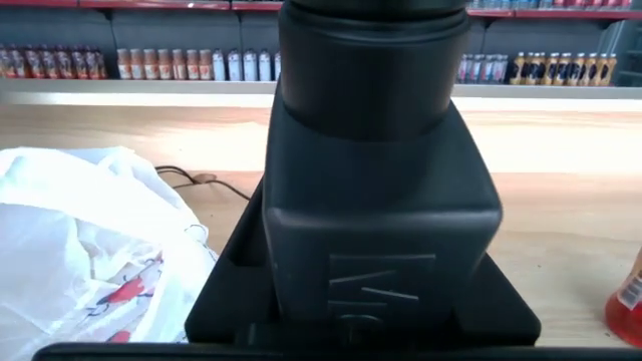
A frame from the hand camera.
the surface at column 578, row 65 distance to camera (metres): 1.68
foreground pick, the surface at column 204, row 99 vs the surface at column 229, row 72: surface at column 204, row 99
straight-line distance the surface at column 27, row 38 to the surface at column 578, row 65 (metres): 2.93
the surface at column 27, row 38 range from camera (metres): 1.74
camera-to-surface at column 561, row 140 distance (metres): 0.56
